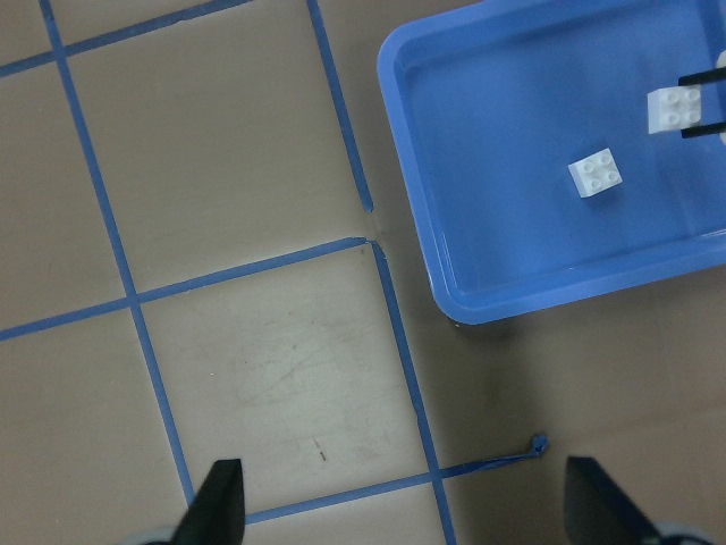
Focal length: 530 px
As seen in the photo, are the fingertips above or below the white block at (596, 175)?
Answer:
Below.
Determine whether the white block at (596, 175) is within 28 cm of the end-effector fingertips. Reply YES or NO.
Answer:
NO.
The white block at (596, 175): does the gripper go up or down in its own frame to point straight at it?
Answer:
Up.
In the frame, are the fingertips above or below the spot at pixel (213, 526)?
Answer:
Above.
